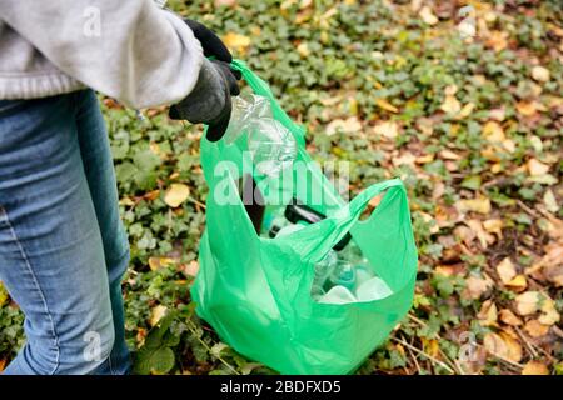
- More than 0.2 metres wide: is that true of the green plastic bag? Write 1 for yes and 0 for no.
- 1
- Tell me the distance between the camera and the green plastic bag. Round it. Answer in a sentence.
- It's roughly 1.2 metres from the lens.
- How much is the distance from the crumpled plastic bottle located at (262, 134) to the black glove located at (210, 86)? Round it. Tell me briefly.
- 0.3 metres
